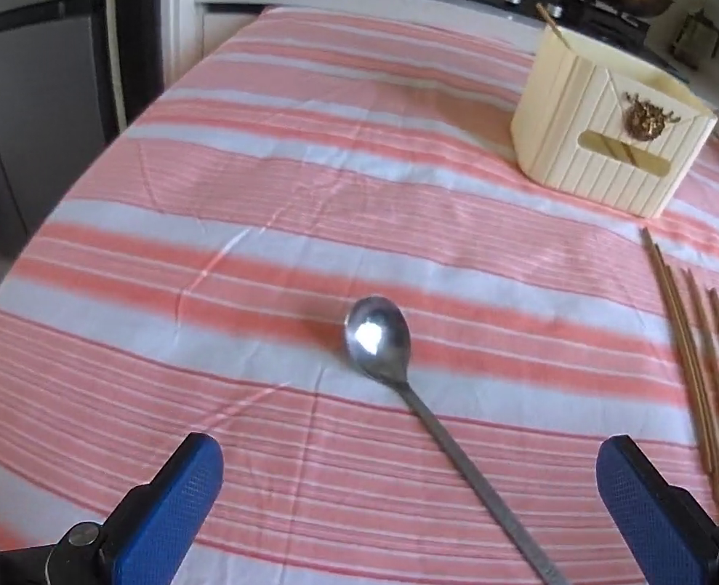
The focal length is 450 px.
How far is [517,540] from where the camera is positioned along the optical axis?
17.1 cm

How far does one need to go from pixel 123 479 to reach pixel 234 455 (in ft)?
0.178

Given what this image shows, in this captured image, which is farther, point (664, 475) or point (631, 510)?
point (664, 475)

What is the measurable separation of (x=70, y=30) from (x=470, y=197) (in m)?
0.844

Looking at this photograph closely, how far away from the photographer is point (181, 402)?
19.8 centimetres

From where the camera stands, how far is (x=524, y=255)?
0.988 ft

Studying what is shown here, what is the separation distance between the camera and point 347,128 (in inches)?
14.95

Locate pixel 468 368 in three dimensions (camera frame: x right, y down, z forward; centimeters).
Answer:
(5.8, 4.1, 23.3)

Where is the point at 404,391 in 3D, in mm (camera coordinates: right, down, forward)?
(22, 49, 219)

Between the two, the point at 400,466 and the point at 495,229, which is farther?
the point at 495,229

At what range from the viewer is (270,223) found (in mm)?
288

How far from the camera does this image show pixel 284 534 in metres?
0.164

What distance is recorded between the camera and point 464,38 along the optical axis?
65.1cm

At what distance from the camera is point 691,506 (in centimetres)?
6.3

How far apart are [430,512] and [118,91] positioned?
0.896m

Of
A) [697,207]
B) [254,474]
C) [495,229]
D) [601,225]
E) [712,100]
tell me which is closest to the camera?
[254,474]

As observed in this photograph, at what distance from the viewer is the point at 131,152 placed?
0.327 meters

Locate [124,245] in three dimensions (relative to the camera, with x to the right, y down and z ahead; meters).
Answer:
(-0.151, -0.031, 0.259)

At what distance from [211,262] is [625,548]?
0.277m

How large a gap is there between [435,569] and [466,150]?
1.098 feet

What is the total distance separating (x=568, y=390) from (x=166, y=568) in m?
0.222

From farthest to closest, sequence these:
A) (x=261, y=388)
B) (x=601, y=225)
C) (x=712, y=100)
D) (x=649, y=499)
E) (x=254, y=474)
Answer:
(x=712, y=100)
(x=601, y=225)
(x=261, y=388)
(x=254, y=474)
(x=649, y=499)
